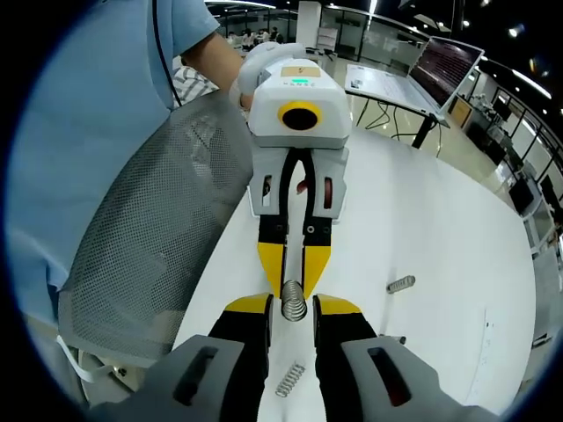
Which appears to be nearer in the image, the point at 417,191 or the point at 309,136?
the point at 309,136

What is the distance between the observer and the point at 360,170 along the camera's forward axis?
14.49 inches

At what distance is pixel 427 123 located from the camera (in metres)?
0.460

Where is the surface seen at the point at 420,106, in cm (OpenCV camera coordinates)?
(31.0, -25.7, 30.4)

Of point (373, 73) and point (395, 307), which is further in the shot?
point (373, 73)

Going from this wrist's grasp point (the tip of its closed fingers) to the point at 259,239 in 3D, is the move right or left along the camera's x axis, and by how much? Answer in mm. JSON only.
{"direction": "left", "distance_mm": 27}

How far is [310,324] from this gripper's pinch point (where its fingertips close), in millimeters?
118

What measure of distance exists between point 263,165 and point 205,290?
0.626ft

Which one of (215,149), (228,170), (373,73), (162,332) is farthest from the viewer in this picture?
(373,73)

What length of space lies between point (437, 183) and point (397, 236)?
0.824 feet

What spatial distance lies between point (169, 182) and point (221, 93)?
17.2cm

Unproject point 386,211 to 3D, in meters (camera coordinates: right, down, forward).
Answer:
(0.180, -0.007, 0.312)

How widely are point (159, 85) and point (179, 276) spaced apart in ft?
0.897

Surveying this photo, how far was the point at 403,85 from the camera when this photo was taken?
0.392m

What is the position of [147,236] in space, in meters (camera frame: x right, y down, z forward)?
(-0.186, 0.027, 0.194)

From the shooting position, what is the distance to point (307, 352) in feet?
0.621

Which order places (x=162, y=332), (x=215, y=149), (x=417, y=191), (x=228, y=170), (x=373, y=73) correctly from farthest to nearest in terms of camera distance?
1. (x=373, y=73)
2. (x=417, y=191)
3. (x=228, y=170)
4. (x=215, y=149)
5. (x=162, y=332)

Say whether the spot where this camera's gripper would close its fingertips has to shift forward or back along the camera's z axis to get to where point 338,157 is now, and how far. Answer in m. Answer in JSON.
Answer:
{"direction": "forward", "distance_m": 0.021}

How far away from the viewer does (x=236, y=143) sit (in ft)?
1.025

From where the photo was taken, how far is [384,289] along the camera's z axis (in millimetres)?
234

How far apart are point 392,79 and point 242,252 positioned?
0.664 meters

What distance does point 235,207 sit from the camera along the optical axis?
13.38 inches

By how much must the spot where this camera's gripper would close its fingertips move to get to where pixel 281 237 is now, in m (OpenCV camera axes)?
(-0.009, -0.045, 0.016)

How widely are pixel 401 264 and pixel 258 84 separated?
0.306 m

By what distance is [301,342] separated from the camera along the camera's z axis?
196mm

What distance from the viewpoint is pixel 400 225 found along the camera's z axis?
296 millimetres

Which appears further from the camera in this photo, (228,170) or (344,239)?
(228,170)
